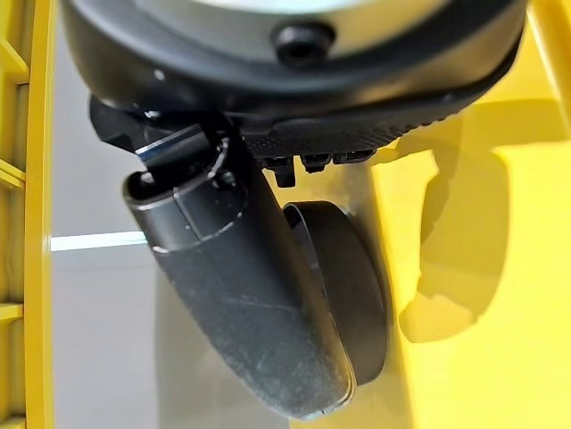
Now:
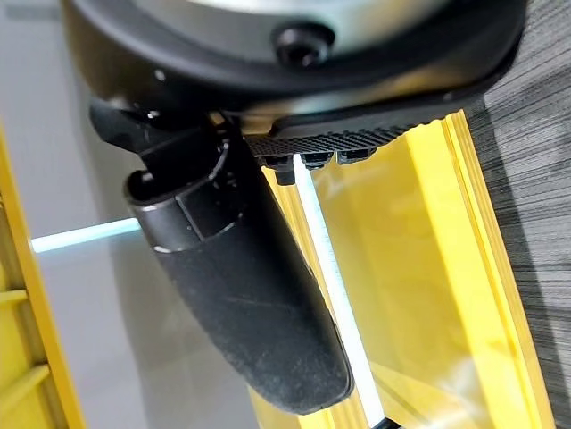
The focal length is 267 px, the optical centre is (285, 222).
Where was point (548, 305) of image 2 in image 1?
out of view
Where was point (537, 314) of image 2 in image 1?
out of view
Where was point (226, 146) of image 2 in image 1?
on the gripper
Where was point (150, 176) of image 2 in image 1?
on the gripper
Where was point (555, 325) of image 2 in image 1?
out of view
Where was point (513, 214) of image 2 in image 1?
out of view
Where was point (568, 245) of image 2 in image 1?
out of view
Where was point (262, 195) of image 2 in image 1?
on the gripper
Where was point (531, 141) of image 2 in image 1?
out of view
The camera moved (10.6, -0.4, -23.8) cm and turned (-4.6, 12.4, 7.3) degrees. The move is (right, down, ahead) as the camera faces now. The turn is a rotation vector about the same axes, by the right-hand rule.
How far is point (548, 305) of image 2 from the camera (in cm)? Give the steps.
In image 1: out of view, so can't triangulate
Depth by eye: about 59.3 cm
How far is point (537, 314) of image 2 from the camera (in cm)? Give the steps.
In image 1: out of view, so can't triangulate
Depth by eye: about 61.4 cm
